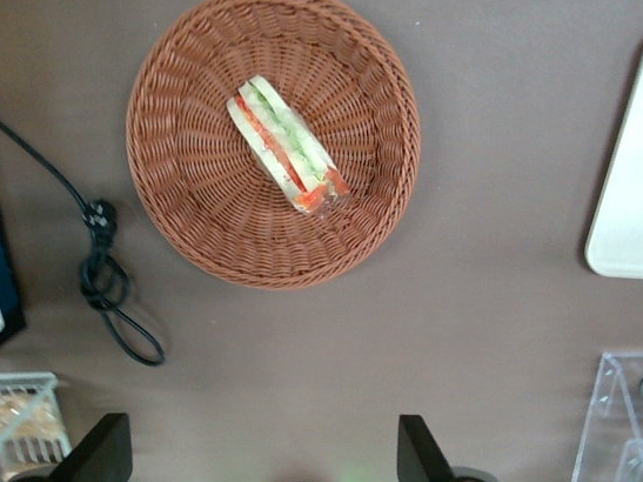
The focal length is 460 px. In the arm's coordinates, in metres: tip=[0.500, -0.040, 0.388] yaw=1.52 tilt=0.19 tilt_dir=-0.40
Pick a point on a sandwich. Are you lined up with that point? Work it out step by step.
Sandwich: pixel (288, 146)
Going straight down, the gripper lands at: (310, 207)
Error right in the image: about -0.015 m
Error up in the image: about 0.075 m
Image right, in the arm's axes = (cos(yaw), sin(yaw)) = (cos(1.52), sin(1.52)) = (0.051, 0.999)
Image up, in the arm's axes = (-sin(yaw), cos(yaw)) = (-0.999, 0.051)
Move = error right * image right + error up * image up = -0.015 * (0.051, 0.999) + 0.075 * (-0.999, 0.051) = (-0.076, -0.011) m
New position = tip + move = (0.500, -0.040) + (-0.076, -0.011) = (0.424, -0.051) m
Length of the move = sqrt((-0.076)^2 + (-0.011)^2) = 0.077 m
Lined up (within 0.02 m)? 0.077 >= 0.02, so no
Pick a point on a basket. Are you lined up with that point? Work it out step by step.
Basket: pixel (216, 229)
Going straight down, the gripper lands at: (310, 207)
Error right in the image: about -0.107 m
Error up in the image: about -0.022 m
Image right, in the arm's axes = (cos(yaw), sin(yaw)) = (cos(1.52), sin(1.52)) = (0.051, 0.999)
Image up, in the arm's axes = (-sin(yaw), cos(yaw)) = (-0.999, 0.051)
Move = error right * image right + error up * image up = -0.107 * (0.051, 0.999) + (-0.022) * (-0.999, 0.051) = (0.017, -0.108) m
New position = tip + move = (0.500, -0.040) + (0.017, -0.108) = (0.517, -0.148) m
Length of the move = sqrt(0.017^2 + (-0.108)^2) = 0.109 m
Lined up (within 0.02 m)? 0.109 >= 0.02, so no
